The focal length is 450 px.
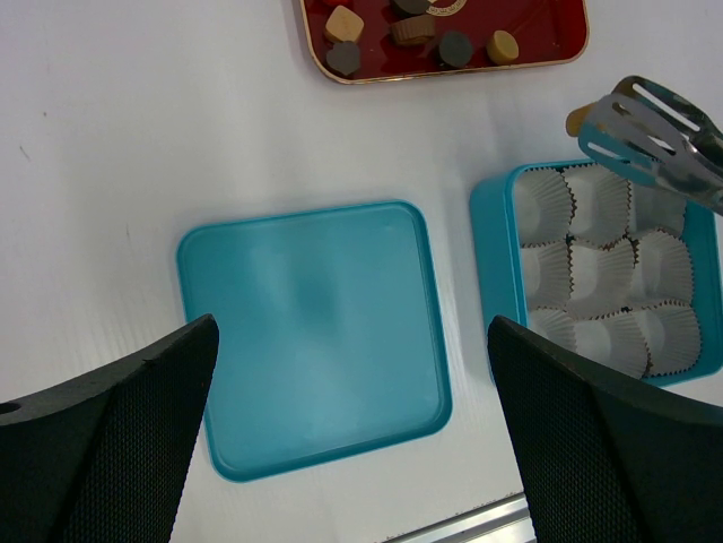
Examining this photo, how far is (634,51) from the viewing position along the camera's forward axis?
1.323ft

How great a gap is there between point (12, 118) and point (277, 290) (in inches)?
8.07

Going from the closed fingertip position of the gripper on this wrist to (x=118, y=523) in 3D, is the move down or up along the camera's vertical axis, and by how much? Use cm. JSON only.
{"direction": "down", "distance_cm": 3.1}

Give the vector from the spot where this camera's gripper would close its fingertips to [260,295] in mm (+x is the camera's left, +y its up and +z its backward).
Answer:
(72, 2, -176)

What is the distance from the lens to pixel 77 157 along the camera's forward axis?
0.30 metres

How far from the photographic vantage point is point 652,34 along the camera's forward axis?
408mm

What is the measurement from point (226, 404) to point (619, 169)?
0.32 m

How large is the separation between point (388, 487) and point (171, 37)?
1.218ft

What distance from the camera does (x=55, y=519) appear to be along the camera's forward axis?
0.232 feet

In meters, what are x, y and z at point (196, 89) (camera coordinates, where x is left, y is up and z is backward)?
(0.119, 0.131, -0.314)

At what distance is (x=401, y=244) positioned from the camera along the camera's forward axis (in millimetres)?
350

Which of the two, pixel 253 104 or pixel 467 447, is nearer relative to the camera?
pixel 253 104

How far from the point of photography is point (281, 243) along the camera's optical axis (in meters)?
0.33

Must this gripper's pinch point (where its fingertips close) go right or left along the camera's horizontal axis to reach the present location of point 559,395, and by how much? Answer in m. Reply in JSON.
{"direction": "right", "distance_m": 0.047}

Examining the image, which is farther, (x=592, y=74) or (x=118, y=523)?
(x=592, y=74)

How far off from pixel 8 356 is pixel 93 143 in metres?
0.15

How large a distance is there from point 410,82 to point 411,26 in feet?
0.13

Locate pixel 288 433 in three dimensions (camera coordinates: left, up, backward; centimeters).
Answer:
(5.5, -11.9, -33.0)

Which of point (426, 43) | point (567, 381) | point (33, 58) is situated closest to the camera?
point (567, 381)

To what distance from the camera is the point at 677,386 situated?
41.7cm

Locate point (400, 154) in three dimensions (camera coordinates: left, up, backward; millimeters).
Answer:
(-30, 94, -350)

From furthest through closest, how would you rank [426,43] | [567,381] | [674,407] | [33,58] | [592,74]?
[592,74] → [426,43] → [33,58] → [567,381] → [674,407]

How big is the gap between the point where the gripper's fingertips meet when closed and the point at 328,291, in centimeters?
18.9

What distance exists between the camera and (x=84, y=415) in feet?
0.25

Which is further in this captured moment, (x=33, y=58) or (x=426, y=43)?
(x=426, y=43)

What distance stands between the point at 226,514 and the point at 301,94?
1.029ft

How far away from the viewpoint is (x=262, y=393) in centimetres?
32.6
